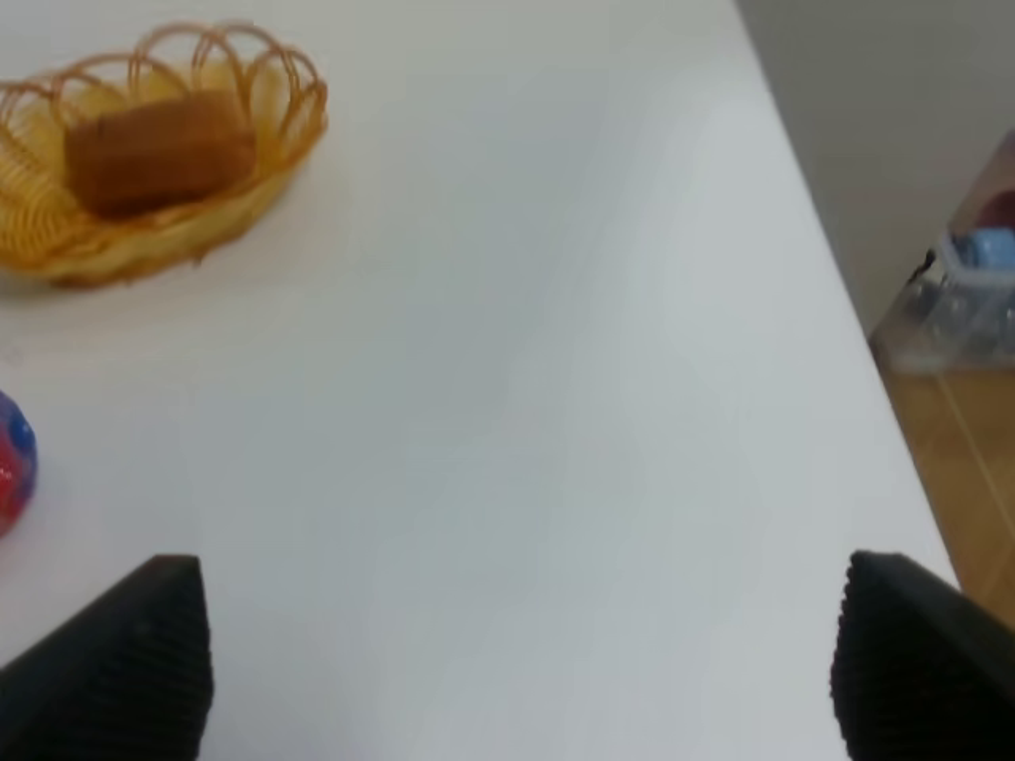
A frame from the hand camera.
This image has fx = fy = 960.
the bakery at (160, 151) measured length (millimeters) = 78
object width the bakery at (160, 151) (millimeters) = 41
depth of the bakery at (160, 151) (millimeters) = 399
